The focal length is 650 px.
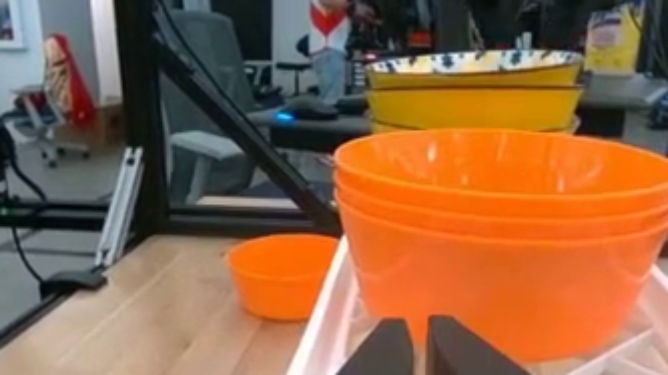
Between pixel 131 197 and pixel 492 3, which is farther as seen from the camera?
pixel 131 197

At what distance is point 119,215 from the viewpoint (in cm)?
74.6

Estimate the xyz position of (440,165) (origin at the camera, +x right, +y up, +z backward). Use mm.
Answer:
(43, 9, -262)

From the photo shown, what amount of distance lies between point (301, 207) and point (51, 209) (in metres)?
0.34

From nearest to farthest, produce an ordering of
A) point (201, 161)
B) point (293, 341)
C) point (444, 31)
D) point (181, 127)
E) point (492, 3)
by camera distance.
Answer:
point (492, 3)
point (293, 341)
point (444, 31)
point (201, 161)
point (181, 127)

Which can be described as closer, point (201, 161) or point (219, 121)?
point (219, 121)

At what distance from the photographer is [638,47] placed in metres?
1.38

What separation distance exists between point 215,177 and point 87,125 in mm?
3693

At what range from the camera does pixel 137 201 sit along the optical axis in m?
0.79

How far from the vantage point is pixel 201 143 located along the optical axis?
5.656 feet

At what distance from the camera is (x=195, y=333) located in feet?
1.78

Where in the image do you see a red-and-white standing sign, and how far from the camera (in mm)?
[67,75], 4975 mm

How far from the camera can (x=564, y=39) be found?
49.2 centimetres

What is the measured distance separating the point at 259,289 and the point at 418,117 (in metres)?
0.28

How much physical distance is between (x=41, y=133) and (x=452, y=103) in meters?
5.17

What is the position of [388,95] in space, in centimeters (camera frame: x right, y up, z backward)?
(2.8, 4.6, -33.3)

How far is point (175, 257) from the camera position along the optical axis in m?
0.73

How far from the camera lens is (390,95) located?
13.08 inches
